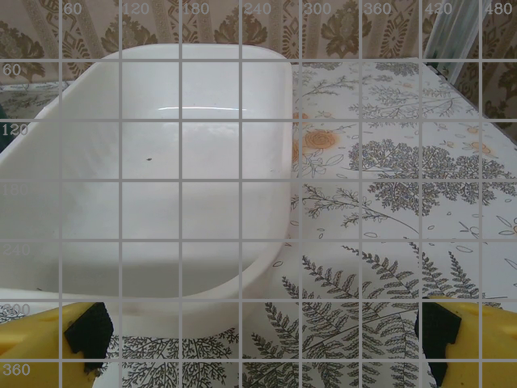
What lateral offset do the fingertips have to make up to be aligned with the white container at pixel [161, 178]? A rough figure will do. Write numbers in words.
left seventy-nine millimetres
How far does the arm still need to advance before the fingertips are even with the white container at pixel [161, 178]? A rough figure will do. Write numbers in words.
one hundred sixty-five millimetres
